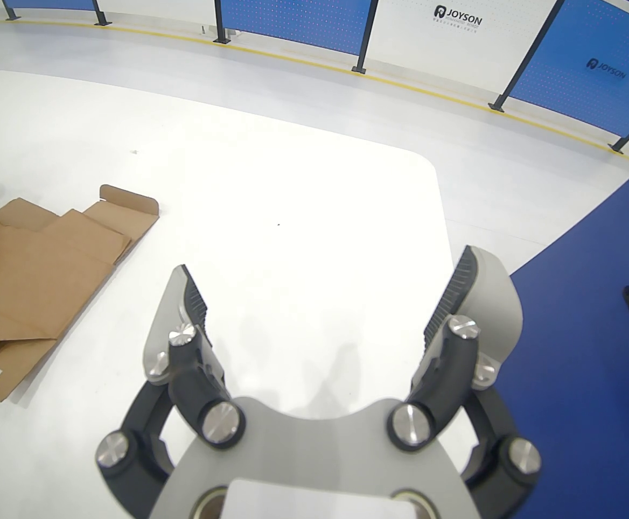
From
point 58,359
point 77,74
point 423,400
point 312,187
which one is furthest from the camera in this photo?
point 77,74

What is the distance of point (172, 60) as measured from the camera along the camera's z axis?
86.48 inches

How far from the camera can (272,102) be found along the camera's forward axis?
1.95 m

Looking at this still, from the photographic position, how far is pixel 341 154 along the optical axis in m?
0.44

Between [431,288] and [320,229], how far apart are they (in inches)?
5.88

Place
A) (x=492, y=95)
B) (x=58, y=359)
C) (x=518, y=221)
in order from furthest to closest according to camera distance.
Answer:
(x=492, y=95)
(x=518, y=221)
(x=58, y=359)

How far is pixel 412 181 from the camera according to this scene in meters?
0.42

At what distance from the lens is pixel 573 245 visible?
0.32 metres

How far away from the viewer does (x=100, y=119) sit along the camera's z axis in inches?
15.79

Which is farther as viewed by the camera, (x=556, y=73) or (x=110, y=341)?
(x=556, y=73)

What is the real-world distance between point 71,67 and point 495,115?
12.762 feet

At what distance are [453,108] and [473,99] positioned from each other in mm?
360

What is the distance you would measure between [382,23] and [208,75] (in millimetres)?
1668

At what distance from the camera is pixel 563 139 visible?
2.33 meters

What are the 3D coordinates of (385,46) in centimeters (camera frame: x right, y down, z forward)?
(71.0, -208.0, 236.7)

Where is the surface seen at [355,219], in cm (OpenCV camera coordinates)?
(6.1, -5.5, 35.0)

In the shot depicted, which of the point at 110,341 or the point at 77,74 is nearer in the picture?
the point at 110,341

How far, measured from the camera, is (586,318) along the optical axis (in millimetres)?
270

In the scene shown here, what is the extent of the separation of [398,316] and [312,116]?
201.3 cm

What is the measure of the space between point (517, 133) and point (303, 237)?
9.545ft

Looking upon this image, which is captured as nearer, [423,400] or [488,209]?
[423,400]

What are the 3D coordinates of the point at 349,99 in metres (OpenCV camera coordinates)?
(0.332, -1.382, 2.160)

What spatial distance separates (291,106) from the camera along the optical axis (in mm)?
1956
